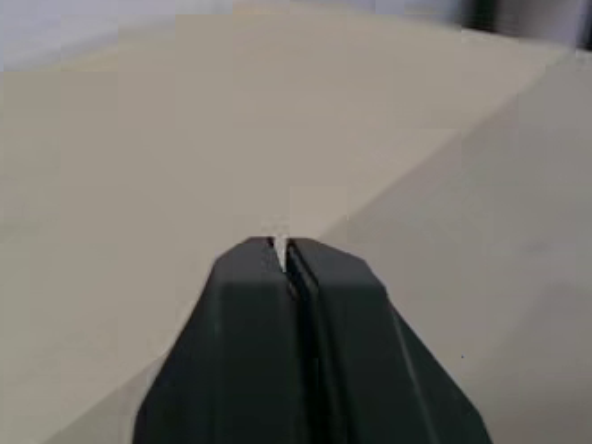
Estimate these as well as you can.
I'd like the distance from the camera to the spot at pixel column 449, row 160. Give it in millimeters.
512
How far do you reckon the spot at pixel column 253, row 353 is from the spot at pixel column 387, row 319? Give it in millimeters.
15
Please report the distance between the lens and the spot at pixel column 15, row 237. Give it in millimeters.
385
Looking at this photo, what's the depth of the spot at pixel column 356, row 273? Give it in millimeters.
80
Estimate depth: the spot at pixel column 371, row 201. Give it in millimeters.
448
What distance is the spot at pixel column 253, row 353 from the camera at? Give it in millimeters.
67
Is the spot at pixel column 576, row 298 farther from the camera than the spot at pixel column 387, row 319? Yes or no?
yes
